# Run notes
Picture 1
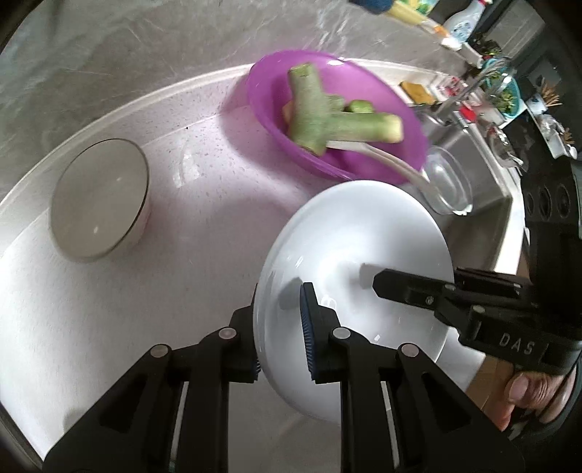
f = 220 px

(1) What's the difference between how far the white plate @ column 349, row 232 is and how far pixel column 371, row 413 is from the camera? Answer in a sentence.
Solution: Seen from the camera, the white plate @ column 349, row 232 lies further off than pixel column 371, row 413 by about 97 millimeters.
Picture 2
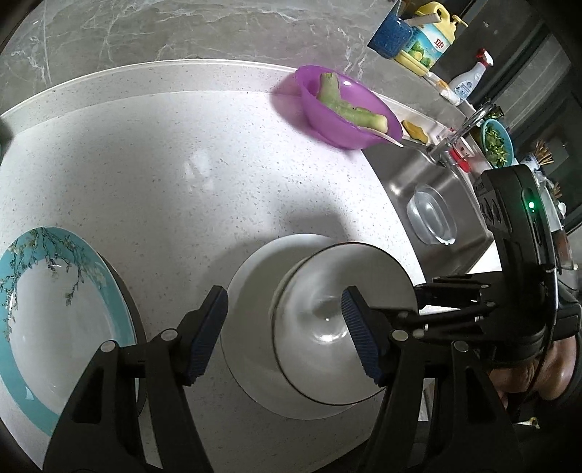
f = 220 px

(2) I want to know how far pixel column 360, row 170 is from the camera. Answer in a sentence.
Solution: From the viewpoint of this photo, pixel column 360, row 170 is 338 millimeters away.
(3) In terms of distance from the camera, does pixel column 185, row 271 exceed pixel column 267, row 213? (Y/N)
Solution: N.
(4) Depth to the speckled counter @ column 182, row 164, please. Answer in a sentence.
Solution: Relative to the camera, the speckled counter @ column 182, row 164 sits at a depth of 226 millimeters.
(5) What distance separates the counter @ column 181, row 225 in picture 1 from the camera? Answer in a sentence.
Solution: The distance from the camera to the counter @ column 181, row 225 in picture 1 is 208 millimeters.
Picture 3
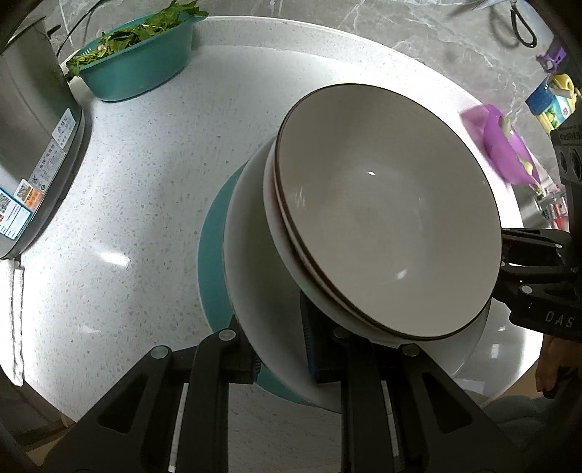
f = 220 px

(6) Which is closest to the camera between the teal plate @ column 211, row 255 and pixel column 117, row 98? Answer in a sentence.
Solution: Of pixel column 117, row 98 and the teal plate @ column 211, row 255, the one nearer the lens is the teal plate @ column 211, row 255.
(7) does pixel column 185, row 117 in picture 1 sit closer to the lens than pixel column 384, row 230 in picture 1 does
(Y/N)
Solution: N.
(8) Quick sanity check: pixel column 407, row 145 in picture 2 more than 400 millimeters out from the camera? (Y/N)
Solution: Y.
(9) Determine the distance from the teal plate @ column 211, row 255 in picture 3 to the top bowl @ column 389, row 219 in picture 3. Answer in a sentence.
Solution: The direct distance between the teal plate @ column 211, row 255 in picture 3 and the top bowl @ column 389, row 219 in picture 3 works out to 98 millimeters.
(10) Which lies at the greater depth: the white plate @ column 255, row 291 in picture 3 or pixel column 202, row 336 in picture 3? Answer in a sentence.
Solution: Comparing pixel column 202, row 336 in picture 3 and the white plate @ column 255, row 291 in picture 3, the more distant object is pixel column 202, row 336 in picture 3.
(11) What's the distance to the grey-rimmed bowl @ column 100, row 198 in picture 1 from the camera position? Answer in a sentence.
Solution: The camera is separated from the grey-rimmed bowl @ column 100, row 198 in picture 1 by 162 millimeters.
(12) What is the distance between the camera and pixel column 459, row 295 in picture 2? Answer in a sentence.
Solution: Seen from the camera, pixel column 459, row 295 in picture 2 lies at a depth of 145 millimeters.
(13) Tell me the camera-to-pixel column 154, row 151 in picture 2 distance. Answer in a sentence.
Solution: The range from the camera to pixel column 154, row 151 in picture 2 is 219 millimeters.
